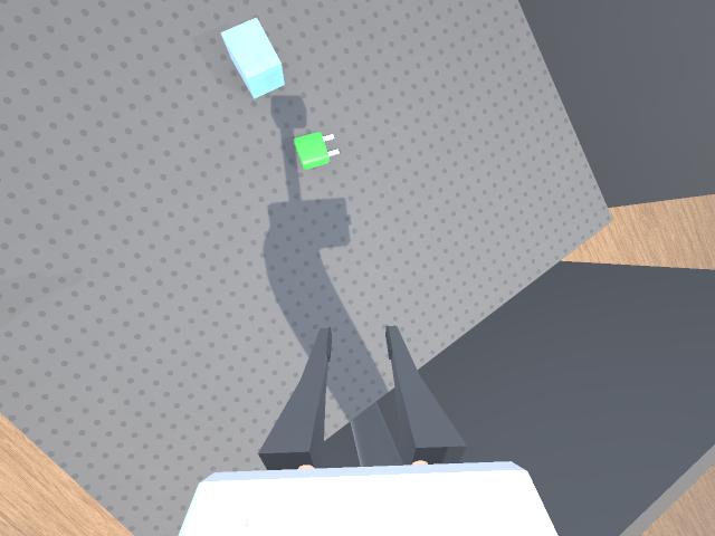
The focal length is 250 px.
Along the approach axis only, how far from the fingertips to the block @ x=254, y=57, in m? approx. 0.312 m
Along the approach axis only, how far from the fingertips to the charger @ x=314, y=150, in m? approx. 0.294 m
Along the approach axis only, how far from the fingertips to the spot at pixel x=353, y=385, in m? approx. 0.143 m
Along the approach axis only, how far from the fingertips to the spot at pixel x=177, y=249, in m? approx. 0.218 m
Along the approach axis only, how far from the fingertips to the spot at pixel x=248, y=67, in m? approx. 0.305 m
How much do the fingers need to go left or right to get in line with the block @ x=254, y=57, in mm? left: 124 mm
